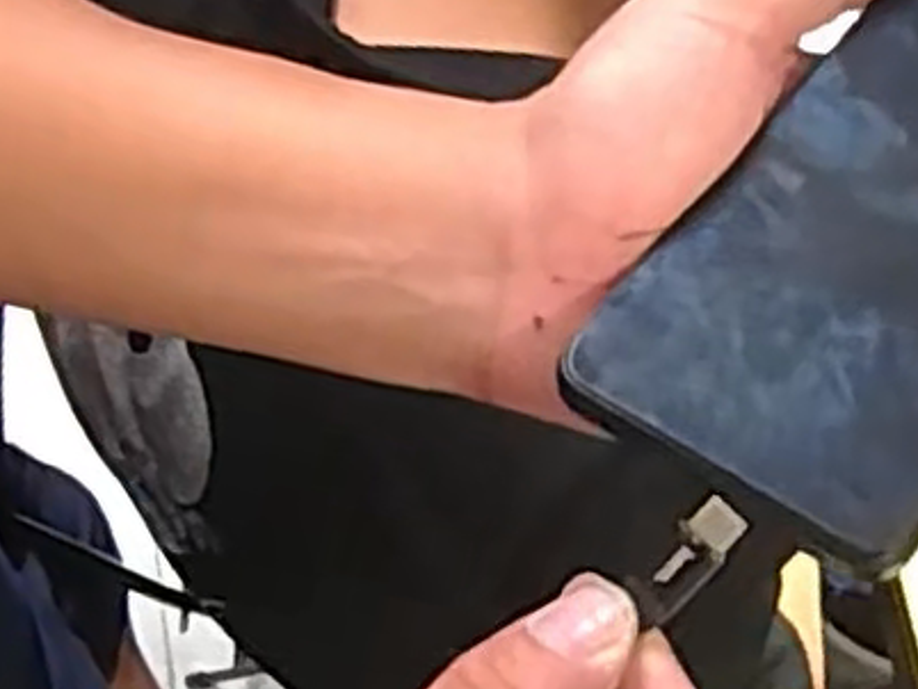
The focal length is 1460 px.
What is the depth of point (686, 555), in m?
0.264
